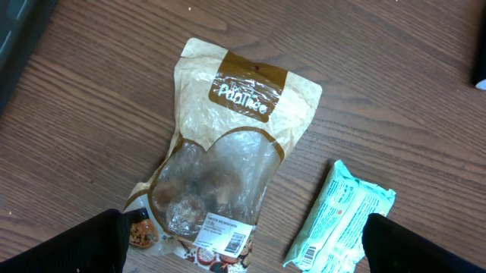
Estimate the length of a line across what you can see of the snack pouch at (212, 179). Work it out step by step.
Real size ≈ 20.9 cm
Edge pixels: (185, 258), (254, 63)
Size in the image = √((254 - 185)² + (258 - 63)²) = 207 px
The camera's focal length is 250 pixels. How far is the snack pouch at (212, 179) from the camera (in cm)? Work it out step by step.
Distance from the camera = focal length × real size / size in the image = 250 × 20.9 / 207 = 25.2 cm
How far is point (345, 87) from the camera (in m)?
0.28
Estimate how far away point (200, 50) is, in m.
0.26
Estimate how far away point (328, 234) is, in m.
0.26
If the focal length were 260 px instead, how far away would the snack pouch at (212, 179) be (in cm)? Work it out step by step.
Distance from the camera = focal length × real size / size in the image = 260 × 20.9 / 207 = 26.3 cm
